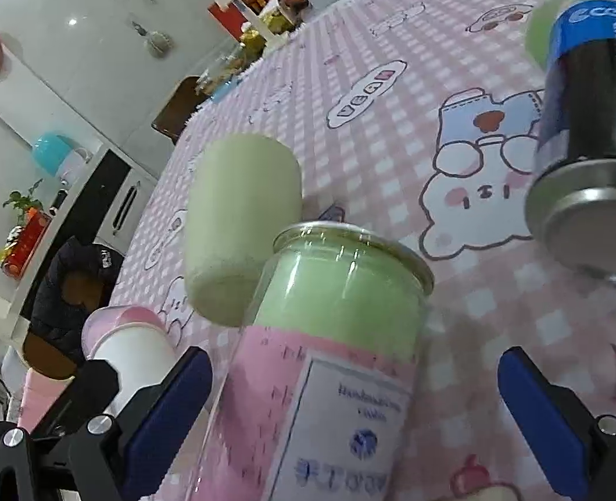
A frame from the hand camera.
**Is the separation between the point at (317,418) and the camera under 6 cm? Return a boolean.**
False

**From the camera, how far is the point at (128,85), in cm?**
123.7 cm.

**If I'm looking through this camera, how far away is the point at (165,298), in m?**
0.347 m.

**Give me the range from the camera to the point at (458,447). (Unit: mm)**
110 mm.

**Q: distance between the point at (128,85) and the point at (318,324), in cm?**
152.9 cm.

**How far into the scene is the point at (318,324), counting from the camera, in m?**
0.104 m.

